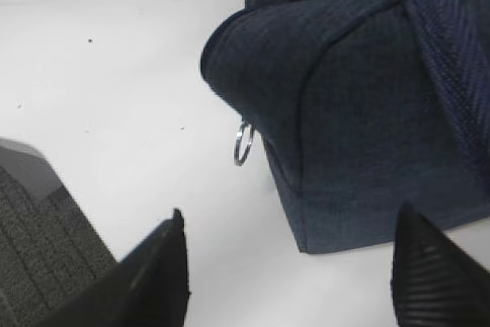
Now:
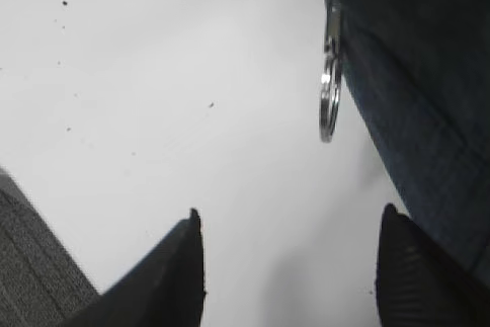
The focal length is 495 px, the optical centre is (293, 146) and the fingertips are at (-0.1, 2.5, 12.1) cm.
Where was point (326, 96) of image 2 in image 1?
[239, 143]
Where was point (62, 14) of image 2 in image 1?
[86, 48]
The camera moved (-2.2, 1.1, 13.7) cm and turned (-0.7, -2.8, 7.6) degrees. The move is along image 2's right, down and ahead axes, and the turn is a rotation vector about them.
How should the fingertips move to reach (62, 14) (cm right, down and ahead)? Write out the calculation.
In image 1: (86, 48)
Lens distortion: small
With the camera's turn undone = (86, 48) rotated by (0.7, 2.8, -7.6) degrees = (102, 70)
Disparity in y = 70 - 14 = 56 px
Pixels from centre = 70 - 146 = -76 px
Depth = (focal length * move down - pixels from centre * move ahead) / disparity = (495 * 1.1 - (-76) * 13.7) / 56 = (544.5 - (-1041.2)) / 56 = 1585.7 / 56 = 28.3 cm
Right of the camera ~ -13.0 cm
Down from the camera ~ -7.4 cm
Offset = (right, down, depth) - fingertips = (-13.0, -7.4, 28.3) - (-0.1, 2.5, 12.1) = (-12.9, -9.9, 16.2) cm
Is that point where the fingertips would close? no
